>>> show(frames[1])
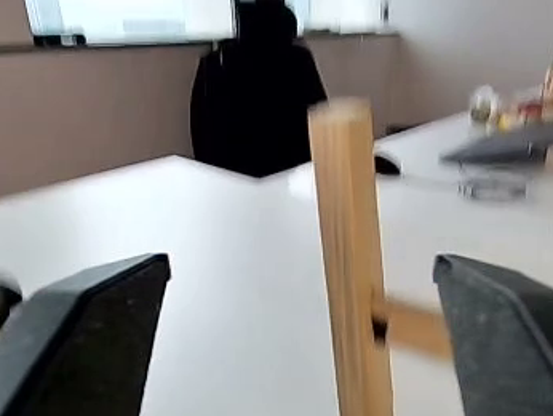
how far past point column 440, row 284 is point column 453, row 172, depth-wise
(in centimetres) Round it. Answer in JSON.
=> {"answer_cm": 71}
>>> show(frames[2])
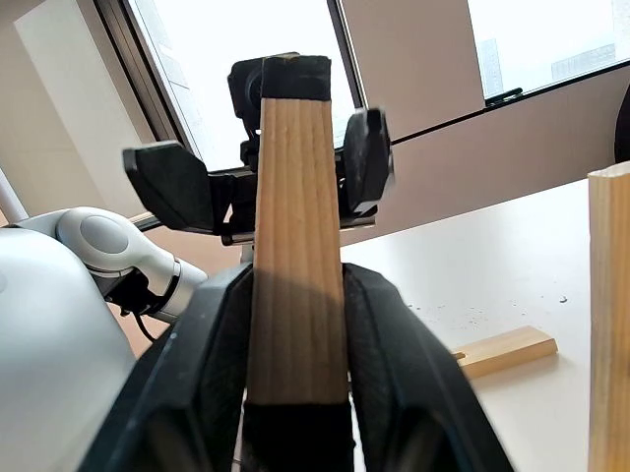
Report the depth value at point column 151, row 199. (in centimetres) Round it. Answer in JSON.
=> {"answer_cm": 11}
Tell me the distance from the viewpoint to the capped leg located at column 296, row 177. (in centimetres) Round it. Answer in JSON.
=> {"answer_cm": 10}
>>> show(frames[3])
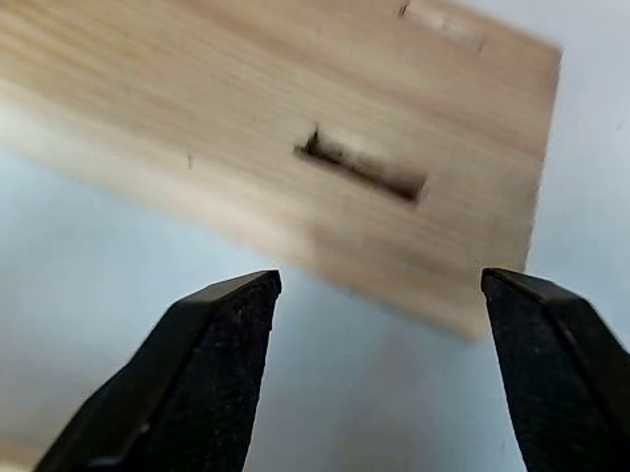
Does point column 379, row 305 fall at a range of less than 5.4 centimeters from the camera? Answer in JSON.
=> {"answer": false}
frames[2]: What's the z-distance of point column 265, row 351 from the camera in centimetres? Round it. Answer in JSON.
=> {"answer_cm": 8}
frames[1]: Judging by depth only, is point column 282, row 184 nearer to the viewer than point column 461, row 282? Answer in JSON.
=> {"answer": false}
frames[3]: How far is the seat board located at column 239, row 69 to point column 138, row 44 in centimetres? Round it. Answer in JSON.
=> {"answer_cm": 3}
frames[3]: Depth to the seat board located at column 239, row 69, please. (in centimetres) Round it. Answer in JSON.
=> {"answer_cm": 14}
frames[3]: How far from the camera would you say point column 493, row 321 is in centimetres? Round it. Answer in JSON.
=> {"answer_cm": 9}
